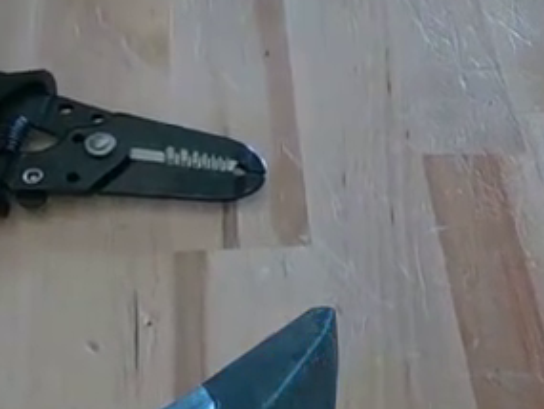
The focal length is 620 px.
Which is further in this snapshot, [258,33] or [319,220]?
[258,33]

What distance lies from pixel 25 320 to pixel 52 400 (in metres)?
0.03

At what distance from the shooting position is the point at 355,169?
0.723 ft

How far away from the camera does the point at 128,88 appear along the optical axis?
23.4cm

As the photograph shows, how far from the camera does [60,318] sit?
0.19 m

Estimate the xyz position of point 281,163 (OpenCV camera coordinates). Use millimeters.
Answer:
(4, -14, 220)

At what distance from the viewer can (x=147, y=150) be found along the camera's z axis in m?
0.21

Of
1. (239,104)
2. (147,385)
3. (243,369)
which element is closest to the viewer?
(243,369)

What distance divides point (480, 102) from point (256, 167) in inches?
3.77

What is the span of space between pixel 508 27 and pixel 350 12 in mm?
71

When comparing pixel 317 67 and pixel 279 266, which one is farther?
pixel 317 67

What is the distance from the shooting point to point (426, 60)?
248 millimetres

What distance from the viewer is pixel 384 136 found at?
0.23 metres

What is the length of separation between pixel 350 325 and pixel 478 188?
0.07 m

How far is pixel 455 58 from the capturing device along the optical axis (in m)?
0.25

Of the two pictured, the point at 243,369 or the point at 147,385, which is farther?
the point at 147,385

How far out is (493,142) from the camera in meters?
0.23

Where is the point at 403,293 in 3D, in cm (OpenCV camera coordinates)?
(4.3, 2.9, 19.7)

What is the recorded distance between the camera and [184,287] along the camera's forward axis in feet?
0.64

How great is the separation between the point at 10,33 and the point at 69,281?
100 mm

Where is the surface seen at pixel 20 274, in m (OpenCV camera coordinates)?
(-0.070, 0.020, 0.197)

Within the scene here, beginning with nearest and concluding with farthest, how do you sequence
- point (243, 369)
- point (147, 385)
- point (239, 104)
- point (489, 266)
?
point (243, 369) → point (147, 385) → point (489, 266) → point (239, 104)

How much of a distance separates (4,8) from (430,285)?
182mm
